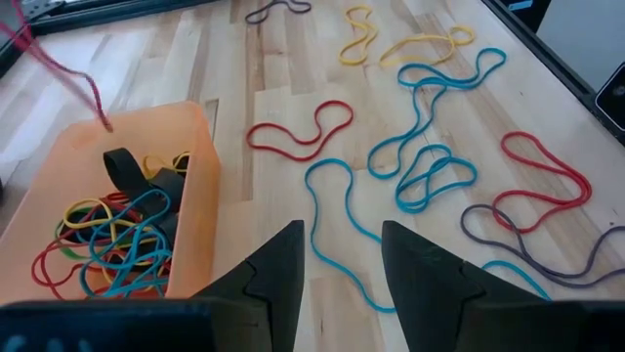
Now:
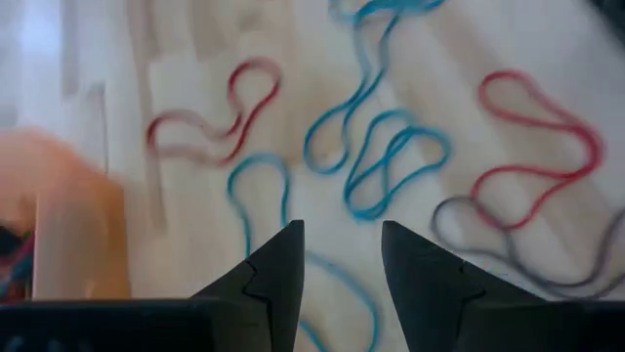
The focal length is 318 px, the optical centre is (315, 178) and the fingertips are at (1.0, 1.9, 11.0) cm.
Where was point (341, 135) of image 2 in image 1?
[397, 155]
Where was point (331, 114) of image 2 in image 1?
[390, 141]
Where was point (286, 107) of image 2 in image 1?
[356, 132]
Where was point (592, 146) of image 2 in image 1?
[582, 187]
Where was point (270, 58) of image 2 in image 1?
[346, 102]
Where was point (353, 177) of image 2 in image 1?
[403, 182]
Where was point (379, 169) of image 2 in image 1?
[423, 179]
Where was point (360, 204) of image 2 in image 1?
[407, 200]
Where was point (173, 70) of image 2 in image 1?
[273, 99]
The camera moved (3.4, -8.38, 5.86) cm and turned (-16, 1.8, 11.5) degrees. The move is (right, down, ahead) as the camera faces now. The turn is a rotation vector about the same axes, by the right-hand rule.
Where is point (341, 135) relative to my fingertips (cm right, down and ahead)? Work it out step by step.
Same point in image 1: (397, 155)
Lens distortion: small
With the camera's turn undone = (397, 155) rotated by (16, -1.8, -11.5) degrees = (376, 46)
Disparity in y = 46 - 135 = -89 px
Pixels from centre = 46 - 178 = -132 px
Depth = (focal length * move down - pixels from centre * move ahead) / disparity = (318 * (-8.38) - (-132) * 5.86) / (-89) = (-2664.84 - (-773.52)) / (-89) = -1891.32 / (-89) = 21.3 cm
Right of the camera = (x - centre x) * depth / focal length = (341 - 315) * 21.3 / 318 = 1.7 cm
Down from the camera = (y - centre y) * depth / focal length = (135 - 178) * 21.3 / 318 = -2.9 cm
From the fingertips = (right, down, depth) - fingertips = (1.7, -2.9, 21.3) - (1.0, 1.9, 11.0) = (0.7, -4.8, 10.3) cm
If I closed now, would that point be between the fingertips? no
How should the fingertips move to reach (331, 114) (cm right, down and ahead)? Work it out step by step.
Same point in image 1: (390, 141)
Lens distortion: small
With the camera's turn undone = (390, 141) rotated by (16, -1.8, -11.5) degrees = (366, 32)
Disparity in y = 32 - 114 = -82 px
Pixels from centre = 32 - 178 = -146 px
Depth = (focal length * move down - pixels from centre * move ahead) / disparity = (318 * (-8.38) - (-146) * 5.86) / (-82) = (-2664.84 - (-855.56)) / (-82) = -1809.28 / (-82) = 22.1 cm
Right of the camera = (x - centre x) * depth / focal length = (331 - 315) * 22.1 / 318 = 1.1 cm
Down from the camera = (y - centre y) * depth / focal length = (114 - 178) * 22.1 / 318 = -4.4 cm
From the fingertips = (right, down, depth) - fingertips = (1.1, -4.4, 22.1) - (1.0, 1.9, 11.0) = (0.1, -6.3, 11.1) cm
If I closed now, would that point be between the fingertips? no
